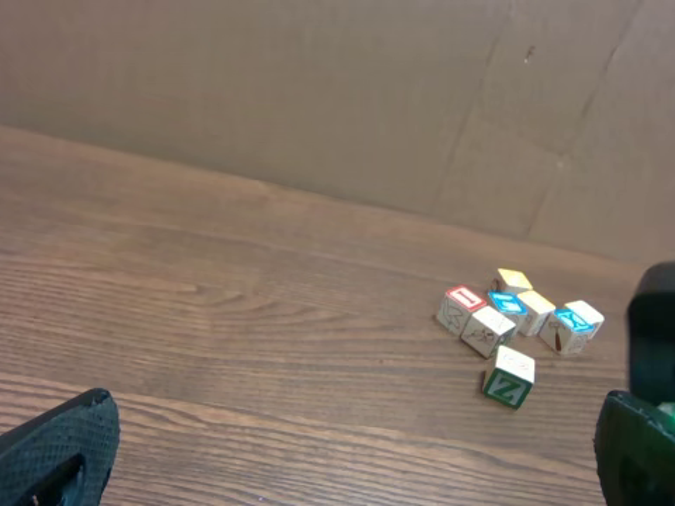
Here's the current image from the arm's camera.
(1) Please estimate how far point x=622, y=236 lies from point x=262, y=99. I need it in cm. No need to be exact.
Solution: 54
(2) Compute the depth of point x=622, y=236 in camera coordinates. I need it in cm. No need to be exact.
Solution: 65
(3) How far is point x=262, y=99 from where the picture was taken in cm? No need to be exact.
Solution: 57
